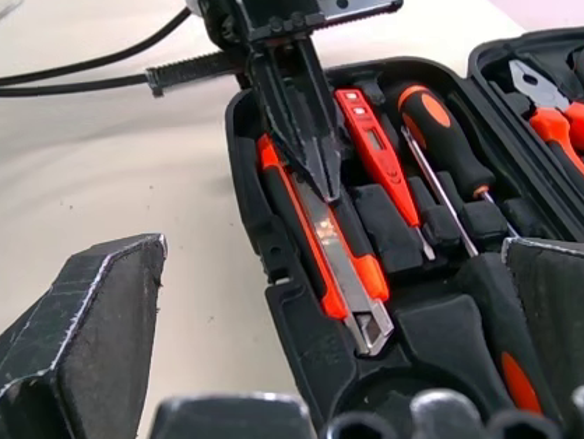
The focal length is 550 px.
Please tell me whether point (92, 425) or point (194, 297) is farther from the camera.

point (194, 297)

Please tell me whether point (551, 382) or point (407, 134) is farther from the camera.

point (407, 134)

Please tell me whether point (157, 236) or point (408, 101) is farther from the camera.

point (408, 101)

the depth at point (56, 228)? A rough figure will do. Say it as you would aloud.

twenty-nine centimetres

